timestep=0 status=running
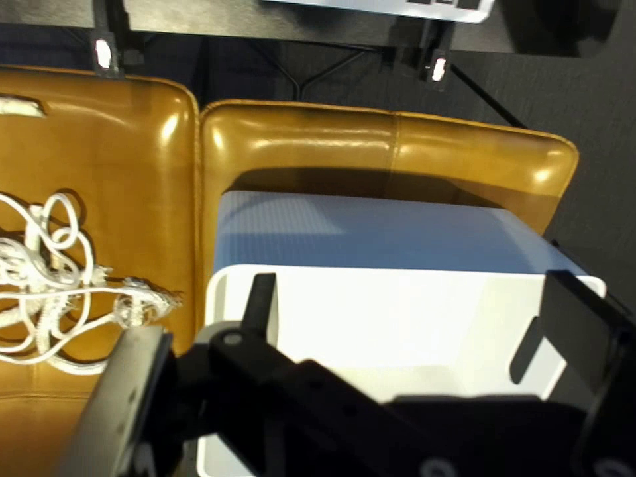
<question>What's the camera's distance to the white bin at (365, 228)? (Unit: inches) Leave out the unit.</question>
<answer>18.9</answer>
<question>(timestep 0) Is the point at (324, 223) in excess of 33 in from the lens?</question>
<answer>no</answer>
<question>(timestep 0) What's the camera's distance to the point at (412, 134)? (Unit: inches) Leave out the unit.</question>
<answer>21.7</answer>
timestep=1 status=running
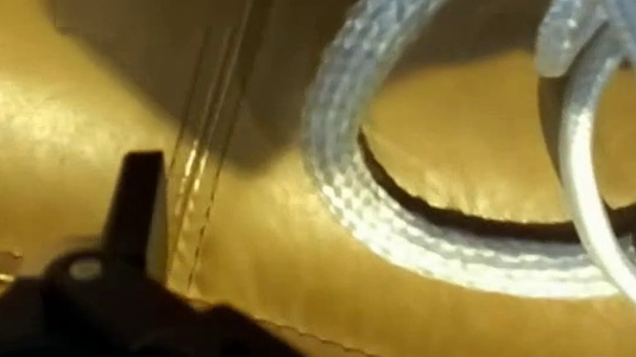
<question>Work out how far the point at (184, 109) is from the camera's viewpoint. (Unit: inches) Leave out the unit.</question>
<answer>7.8</answer>
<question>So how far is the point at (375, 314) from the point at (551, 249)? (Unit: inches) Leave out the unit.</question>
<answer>1.9</answer>
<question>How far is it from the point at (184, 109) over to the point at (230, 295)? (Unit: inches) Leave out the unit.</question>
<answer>2.2</answer>
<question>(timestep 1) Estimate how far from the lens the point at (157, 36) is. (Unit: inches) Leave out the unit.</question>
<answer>7.4</answer>
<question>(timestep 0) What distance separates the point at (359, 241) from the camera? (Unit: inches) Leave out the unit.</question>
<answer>17.8</answer>
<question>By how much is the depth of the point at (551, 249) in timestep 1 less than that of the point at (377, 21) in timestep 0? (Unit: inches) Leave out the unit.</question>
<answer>8.0</answer>
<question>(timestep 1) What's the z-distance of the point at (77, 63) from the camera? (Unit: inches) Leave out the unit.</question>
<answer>7.5</answer>
